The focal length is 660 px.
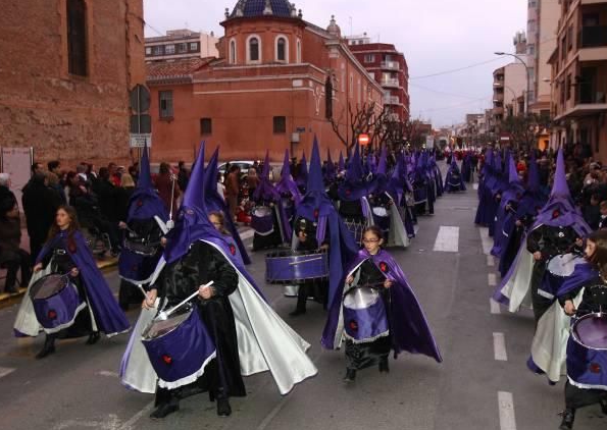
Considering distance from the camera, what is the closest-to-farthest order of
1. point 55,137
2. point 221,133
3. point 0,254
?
point 0,254 → point 55,137 → point 221,133

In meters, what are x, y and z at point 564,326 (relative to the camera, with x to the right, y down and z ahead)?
(2.47, 1.06, 6.23)

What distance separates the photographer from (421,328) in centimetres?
708

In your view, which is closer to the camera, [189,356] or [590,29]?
[189,356]

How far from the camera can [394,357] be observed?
24.3ft

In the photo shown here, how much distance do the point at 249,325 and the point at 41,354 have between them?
301 centimetres

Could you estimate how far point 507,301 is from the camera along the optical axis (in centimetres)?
948

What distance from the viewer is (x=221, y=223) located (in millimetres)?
8057

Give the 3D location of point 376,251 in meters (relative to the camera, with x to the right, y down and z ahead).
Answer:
(0.77, 0.38, 6.95)

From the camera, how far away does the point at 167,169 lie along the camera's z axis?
14.8m

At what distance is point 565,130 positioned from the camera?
155ft

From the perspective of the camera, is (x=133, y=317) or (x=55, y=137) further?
(x=55, y=137)

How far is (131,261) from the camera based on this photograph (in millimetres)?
9561

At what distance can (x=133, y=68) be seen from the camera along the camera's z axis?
25.0m

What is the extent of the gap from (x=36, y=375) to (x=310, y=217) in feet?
14.2

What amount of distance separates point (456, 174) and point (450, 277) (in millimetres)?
24043

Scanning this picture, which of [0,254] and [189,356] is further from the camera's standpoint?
[0,254]

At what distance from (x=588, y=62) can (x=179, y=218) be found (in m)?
32.2

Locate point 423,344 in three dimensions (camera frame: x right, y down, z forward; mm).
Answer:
(1296, 1400, 7089)

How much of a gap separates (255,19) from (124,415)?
45.9 metres

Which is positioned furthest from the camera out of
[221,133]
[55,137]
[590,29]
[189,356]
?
[221,133]

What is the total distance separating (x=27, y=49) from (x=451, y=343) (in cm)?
1643

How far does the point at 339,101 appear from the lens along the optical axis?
5912 centimetres
